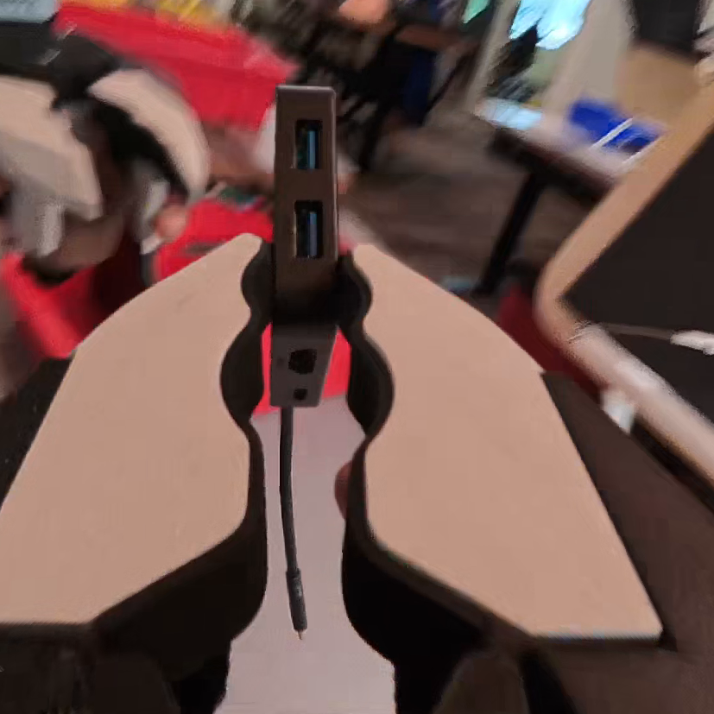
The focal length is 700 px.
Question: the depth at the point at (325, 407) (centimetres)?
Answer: It's 62.4 centimetres away.

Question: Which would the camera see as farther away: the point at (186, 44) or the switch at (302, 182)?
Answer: The point at (186, 44) is farther.

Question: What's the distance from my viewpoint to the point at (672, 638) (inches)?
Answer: 2.7 inches.

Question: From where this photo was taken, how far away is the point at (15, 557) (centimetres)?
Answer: I'd say 6.8 centimetres.

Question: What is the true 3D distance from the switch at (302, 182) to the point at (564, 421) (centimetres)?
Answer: I'd say 6.5 centimetres.

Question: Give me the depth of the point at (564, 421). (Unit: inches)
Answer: I'd estimate 3.5 inches.

